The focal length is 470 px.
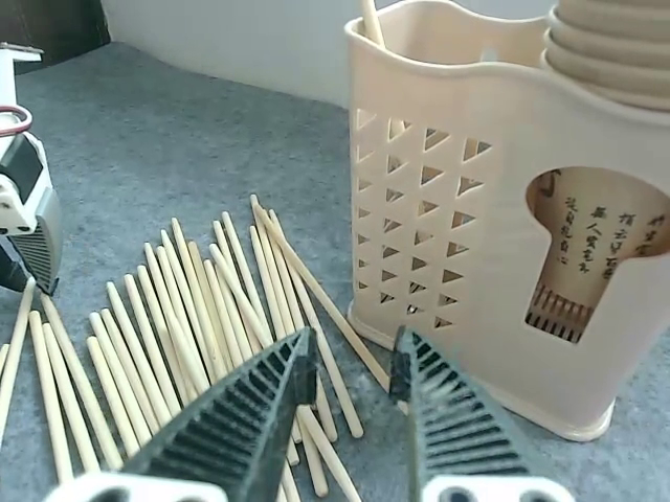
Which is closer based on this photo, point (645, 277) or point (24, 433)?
point (645, 277)

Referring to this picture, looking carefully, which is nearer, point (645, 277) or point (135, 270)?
point (645, 277)

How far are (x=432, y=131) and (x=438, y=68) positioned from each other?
0.088ft

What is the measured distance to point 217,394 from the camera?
0.323 feet

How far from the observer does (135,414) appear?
22.3 centimetres

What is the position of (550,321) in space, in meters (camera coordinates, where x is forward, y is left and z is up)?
(0.198, -0.085, -0.029)

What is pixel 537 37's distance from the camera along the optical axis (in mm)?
200

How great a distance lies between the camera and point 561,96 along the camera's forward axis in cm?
14.1

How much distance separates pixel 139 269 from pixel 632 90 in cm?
27.7

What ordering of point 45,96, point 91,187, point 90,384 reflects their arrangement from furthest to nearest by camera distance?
point 45,96
point 91,187
point 90,384

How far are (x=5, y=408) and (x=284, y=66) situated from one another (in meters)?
0.43

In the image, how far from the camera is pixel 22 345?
257 millimetres

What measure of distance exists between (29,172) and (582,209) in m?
0.25

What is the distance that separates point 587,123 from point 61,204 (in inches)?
14.52

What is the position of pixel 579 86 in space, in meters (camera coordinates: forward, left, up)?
(0.138, -0.068, 0.048)

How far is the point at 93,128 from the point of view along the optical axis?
1.548 ft

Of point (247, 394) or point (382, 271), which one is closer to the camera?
point (247, 394)

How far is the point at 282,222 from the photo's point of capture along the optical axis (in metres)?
0.35

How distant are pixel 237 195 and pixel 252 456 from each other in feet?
1.03

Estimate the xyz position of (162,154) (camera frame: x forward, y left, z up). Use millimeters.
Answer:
(431, 168, 89)

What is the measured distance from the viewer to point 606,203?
0.16 m

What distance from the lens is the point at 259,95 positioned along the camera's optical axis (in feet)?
1.79

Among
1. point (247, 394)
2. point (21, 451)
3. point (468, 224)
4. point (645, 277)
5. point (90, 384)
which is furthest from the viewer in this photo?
point (90, 384)
